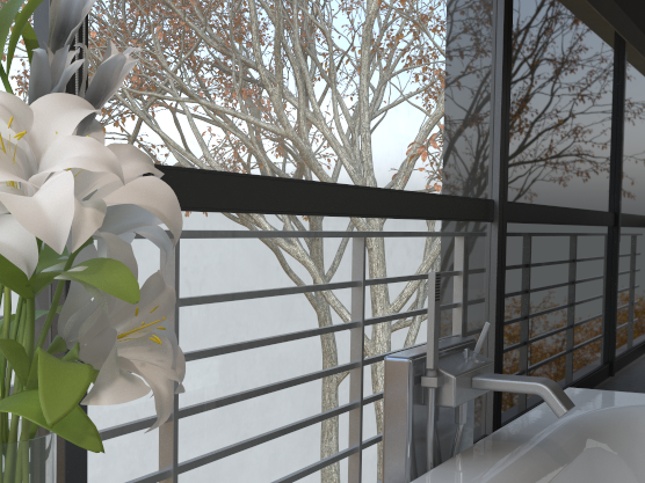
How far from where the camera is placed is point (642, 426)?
8.42 feet

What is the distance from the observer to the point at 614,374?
4.04 m

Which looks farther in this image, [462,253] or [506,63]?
[462,253]

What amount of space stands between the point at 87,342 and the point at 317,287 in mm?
4141

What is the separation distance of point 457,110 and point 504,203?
3.14 metres

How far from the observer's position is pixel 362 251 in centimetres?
564

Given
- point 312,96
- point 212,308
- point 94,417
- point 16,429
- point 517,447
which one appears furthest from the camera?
point 312,96

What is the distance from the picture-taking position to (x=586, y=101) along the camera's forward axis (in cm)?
409

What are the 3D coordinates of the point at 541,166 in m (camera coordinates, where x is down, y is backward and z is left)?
(-0.31, -4.17, -0.90)

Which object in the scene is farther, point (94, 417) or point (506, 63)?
point (506, 63)

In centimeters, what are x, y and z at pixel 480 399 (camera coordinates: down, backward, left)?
(111, -716, -112)

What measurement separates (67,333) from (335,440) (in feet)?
54.2

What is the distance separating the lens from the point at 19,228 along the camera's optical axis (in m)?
0.99

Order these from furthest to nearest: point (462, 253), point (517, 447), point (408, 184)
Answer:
1. point (462, 253)
2. point (408, 184)
3. point (517, 447)

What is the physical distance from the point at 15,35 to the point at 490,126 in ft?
21.9

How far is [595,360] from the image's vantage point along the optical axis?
13.4 feet

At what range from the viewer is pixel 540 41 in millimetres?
4173

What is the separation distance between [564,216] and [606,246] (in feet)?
0.69

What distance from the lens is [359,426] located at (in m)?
5.43

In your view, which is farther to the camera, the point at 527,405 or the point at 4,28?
the point at 527,405

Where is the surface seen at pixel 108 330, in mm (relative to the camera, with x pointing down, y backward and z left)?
(89, -1043, 211)

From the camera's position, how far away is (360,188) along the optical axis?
303 centimetres

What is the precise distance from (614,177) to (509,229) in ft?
1.57
